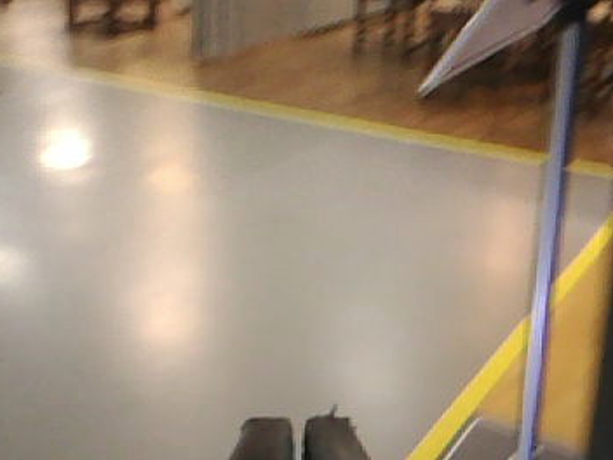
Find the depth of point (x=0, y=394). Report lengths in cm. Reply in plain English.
Relative to the camera, point (x=0, y=394) sits at a depth of 211.1 cm.
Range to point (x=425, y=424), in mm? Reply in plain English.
Measured from the camera, point (x=425, y=424) is 1946 mm away.
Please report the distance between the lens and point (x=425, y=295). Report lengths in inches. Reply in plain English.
Relative to the camera, point (x=425, y=295) sits at a depth of 99.9 in.
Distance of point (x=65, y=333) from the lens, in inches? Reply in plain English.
Seen from the camera, point (x=65, y=333) lies at a depth of 94.1 in.
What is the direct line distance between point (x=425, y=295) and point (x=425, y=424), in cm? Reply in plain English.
Point (x=425, y=295) and point (x=425, y=424) are 64.8 cm apart.
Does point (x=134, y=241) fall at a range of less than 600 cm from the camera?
yes
